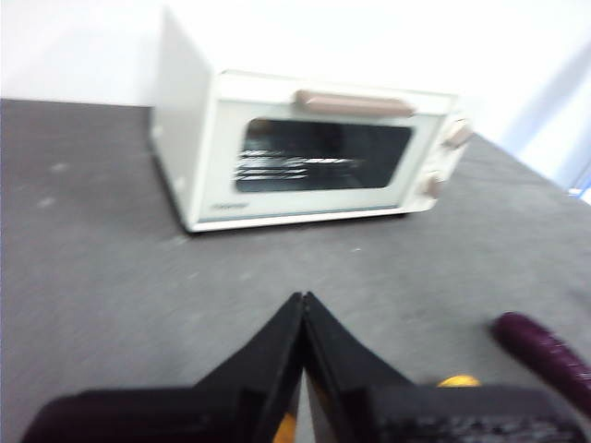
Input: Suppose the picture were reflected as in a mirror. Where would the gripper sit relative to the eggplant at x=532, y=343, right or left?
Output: Right
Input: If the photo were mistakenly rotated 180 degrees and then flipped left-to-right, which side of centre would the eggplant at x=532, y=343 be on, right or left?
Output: Right
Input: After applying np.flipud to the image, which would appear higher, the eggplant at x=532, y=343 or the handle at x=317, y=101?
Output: The eggplant
